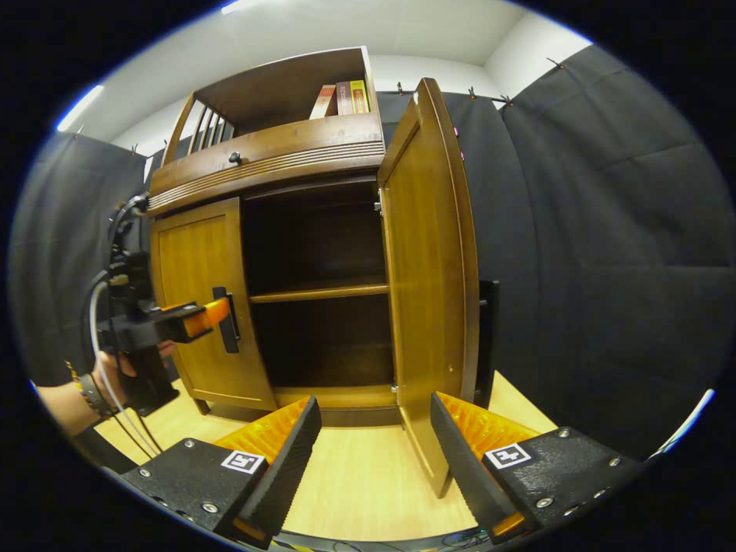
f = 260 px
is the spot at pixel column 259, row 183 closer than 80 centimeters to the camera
Yes.
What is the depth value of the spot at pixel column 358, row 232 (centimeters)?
Around 80.8 centimeters.
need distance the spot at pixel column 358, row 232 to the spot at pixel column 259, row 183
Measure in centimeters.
Around 43.5 centimeters.
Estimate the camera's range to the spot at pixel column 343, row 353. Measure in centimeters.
Around 80.8 centimeters.
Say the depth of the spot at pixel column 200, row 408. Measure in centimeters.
Around 51.0 centimeters.
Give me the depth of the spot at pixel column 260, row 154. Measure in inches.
Around 16.3 inches.
